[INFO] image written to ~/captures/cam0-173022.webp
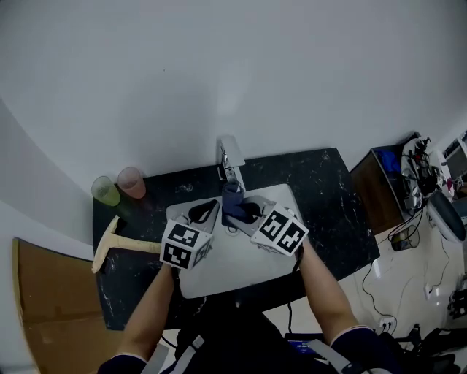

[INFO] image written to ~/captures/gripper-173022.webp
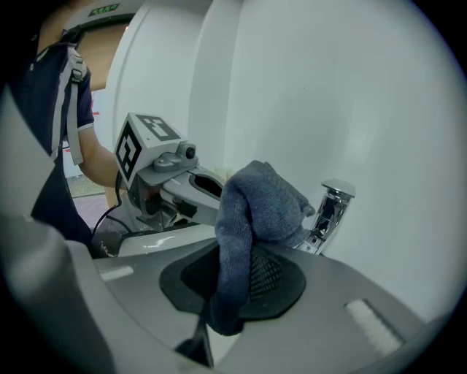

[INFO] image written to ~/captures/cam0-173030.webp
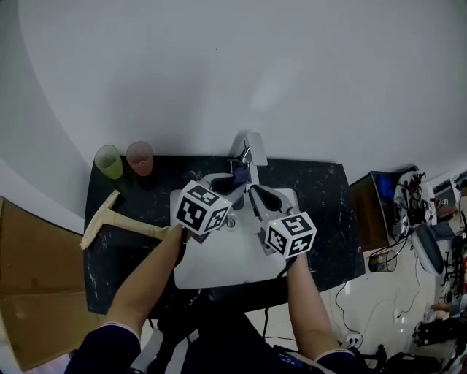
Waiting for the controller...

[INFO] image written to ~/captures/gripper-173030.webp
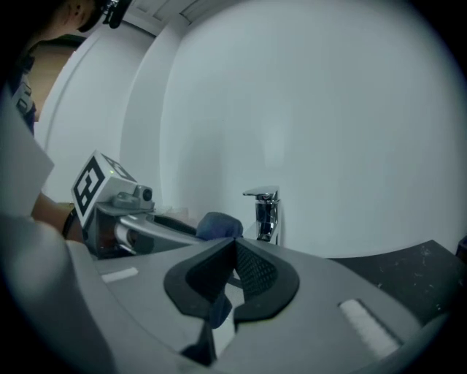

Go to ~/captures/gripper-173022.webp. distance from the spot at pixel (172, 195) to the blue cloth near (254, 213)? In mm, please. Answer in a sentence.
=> That's roughly 82 mm.
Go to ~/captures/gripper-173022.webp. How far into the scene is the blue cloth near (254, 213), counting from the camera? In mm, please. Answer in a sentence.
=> The depth is 89 mm.
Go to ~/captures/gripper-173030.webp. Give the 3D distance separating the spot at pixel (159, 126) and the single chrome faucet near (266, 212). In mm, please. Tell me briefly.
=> Close to 664 mm.
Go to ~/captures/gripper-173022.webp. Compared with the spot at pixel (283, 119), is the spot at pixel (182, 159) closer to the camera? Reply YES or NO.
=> YES
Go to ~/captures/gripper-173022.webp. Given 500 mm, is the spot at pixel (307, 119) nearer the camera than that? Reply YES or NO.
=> YES
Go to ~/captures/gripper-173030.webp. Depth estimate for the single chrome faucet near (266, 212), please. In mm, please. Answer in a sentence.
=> It's roughly 183 mm from the lens.
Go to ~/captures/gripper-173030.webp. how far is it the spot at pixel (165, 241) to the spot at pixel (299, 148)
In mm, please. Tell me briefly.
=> Just about 283 mm.
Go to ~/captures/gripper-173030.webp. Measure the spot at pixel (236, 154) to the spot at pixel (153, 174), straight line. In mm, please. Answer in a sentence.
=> That's roughly 445 mm.
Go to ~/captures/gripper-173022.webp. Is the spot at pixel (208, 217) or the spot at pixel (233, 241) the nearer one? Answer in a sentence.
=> The spot at pixel (233, 241) is nearer the lens.
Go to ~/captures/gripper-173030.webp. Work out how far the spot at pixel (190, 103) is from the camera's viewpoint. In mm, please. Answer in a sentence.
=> It's about 377 mm away.
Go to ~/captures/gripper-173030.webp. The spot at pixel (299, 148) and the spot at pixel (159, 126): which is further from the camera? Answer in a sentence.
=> The spot at pixel (159, 126) is more distant.
